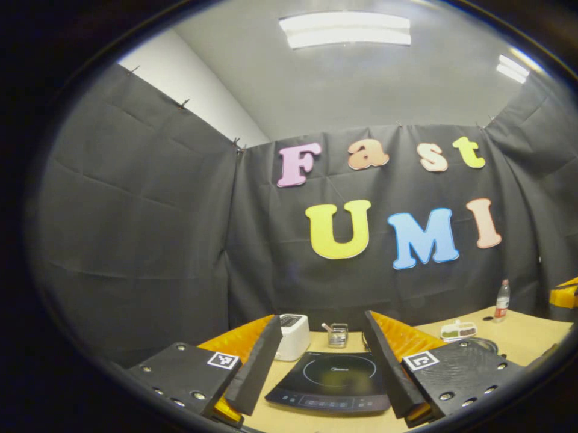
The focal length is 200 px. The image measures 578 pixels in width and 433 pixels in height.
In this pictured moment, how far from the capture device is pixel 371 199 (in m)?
0.986

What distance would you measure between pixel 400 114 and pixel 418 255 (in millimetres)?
2259

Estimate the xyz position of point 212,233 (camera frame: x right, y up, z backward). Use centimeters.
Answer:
(-46.9, -11.3, -110.3)

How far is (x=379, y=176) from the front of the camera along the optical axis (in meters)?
1.010

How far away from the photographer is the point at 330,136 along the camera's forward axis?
4.083 feet

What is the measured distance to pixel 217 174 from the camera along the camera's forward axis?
4.106 ft

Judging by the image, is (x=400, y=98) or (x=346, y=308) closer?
(x=346, y=308)

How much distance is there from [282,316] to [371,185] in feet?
3.012

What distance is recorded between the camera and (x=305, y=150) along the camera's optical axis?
1270 mm

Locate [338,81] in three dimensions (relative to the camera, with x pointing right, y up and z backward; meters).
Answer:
(0.461, 1.779, -1.654)

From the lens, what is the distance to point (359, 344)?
63.4 cm

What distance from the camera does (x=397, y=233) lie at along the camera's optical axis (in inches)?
34.35

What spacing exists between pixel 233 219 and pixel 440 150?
4.841 ft

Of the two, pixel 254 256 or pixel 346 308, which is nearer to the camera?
pixel 346 308

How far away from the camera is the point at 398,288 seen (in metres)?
0.785

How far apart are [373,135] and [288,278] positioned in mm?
1179

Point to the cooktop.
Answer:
[332,376]

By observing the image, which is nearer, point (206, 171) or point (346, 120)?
point (206, 171)
